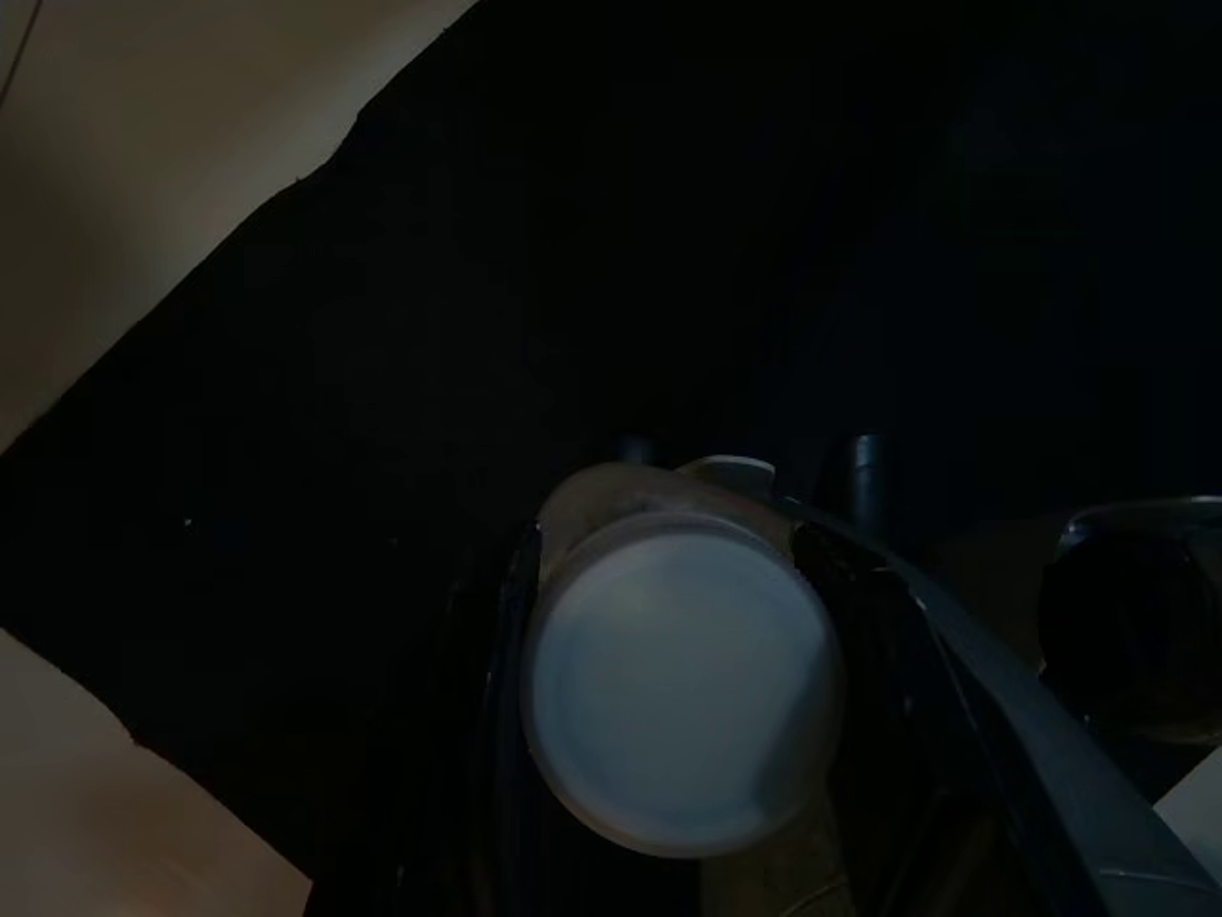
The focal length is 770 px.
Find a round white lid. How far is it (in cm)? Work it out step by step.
Position in the image: (680, 677)
Endpoints: (681, 520), (681, 854)
Span in pixels = 854 - 520 = 334 px
True span ≈ 3.8 cm
Distance from the camera = focal length * true span / span in pixels = 770 * 3.8 / 334 = 8.8 cm
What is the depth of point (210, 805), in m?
0.620
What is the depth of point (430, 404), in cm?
57.3
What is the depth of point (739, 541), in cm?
8.8
